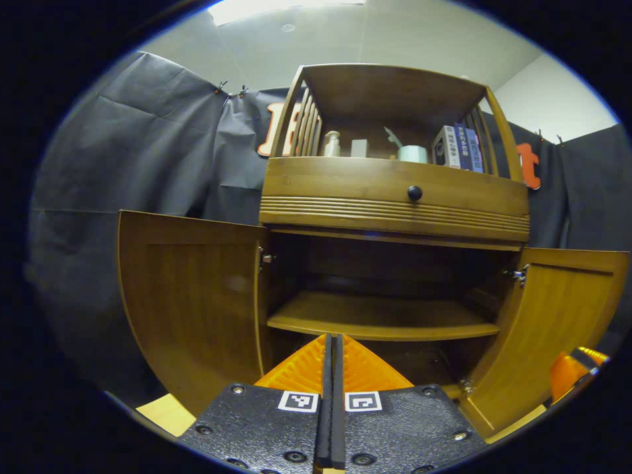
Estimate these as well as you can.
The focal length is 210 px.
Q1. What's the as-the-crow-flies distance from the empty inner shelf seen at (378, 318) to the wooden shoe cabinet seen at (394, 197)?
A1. Approximately 11.9 inches

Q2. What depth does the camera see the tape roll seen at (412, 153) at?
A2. Approximately 17.5 inches

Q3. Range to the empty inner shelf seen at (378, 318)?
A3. Approximately 16.7 inches

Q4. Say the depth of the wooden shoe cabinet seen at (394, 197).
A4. Approximately 12.2 inches

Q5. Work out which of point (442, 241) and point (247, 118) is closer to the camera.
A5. Point (442, 241)

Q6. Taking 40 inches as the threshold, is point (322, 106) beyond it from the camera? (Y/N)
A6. N

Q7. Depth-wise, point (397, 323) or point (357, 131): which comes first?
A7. Point (397, 323)

